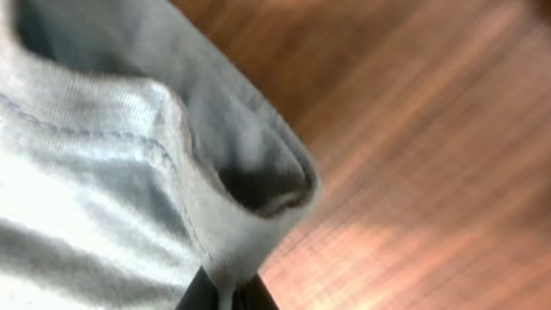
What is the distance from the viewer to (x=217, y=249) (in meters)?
0.102

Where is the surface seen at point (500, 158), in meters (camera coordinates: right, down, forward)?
(0.049, 0.001, 0.097)

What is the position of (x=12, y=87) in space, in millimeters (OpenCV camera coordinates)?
(-66, -17, 95)

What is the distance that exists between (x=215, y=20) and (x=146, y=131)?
0.106 feet

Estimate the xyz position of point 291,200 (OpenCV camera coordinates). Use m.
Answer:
(0.004, 0.011, 0.105)

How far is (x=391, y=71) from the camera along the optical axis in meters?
0.091

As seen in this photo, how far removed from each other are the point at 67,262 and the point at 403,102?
0.337 feet

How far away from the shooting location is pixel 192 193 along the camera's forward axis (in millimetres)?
101

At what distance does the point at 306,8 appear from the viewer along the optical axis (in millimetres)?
87

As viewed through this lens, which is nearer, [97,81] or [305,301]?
[97,81]

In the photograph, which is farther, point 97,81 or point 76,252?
point 76,252

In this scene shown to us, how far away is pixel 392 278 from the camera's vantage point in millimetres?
114

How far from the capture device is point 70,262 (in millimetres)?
118

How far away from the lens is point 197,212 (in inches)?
4.03

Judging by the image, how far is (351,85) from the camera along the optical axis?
0.305ft

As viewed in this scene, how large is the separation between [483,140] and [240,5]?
0.061m

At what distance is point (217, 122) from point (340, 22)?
36 mm

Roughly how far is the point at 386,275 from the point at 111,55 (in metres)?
0.090

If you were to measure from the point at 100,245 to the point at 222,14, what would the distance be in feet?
0.241

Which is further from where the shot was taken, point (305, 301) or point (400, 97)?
point (305, 301)

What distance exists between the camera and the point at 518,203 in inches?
3.98
